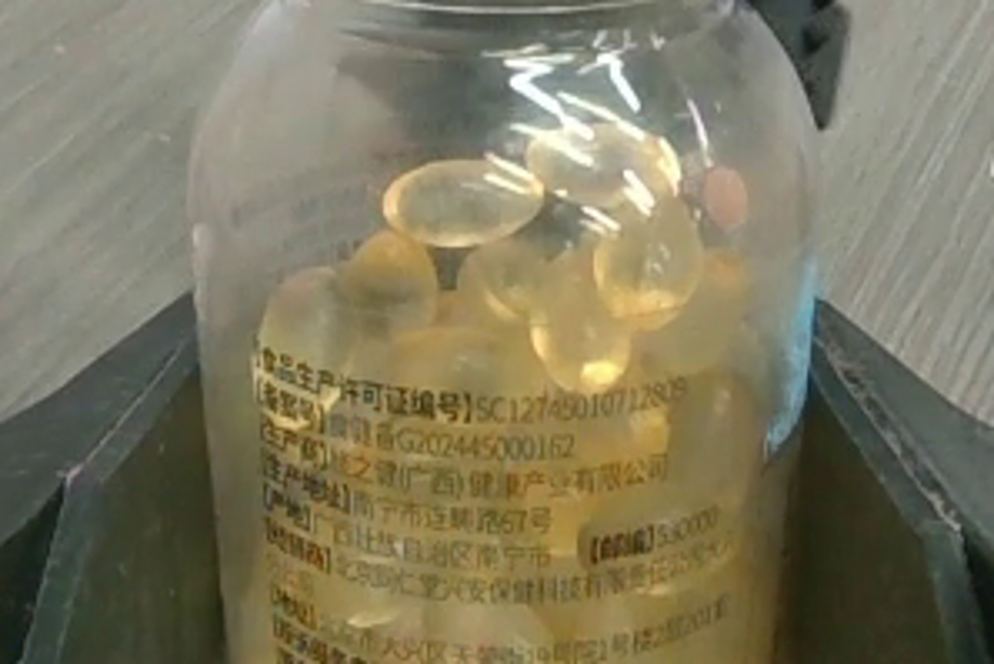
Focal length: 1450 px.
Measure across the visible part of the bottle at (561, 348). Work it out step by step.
Actual size ≈ 4.5 cm
Endpoints: (201, 348), (805, 348)
Size in pixels = 805 − 201 = 604 px
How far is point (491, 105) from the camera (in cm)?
9.3
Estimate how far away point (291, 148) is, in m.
0.097
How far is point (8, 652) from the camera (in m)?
0.075
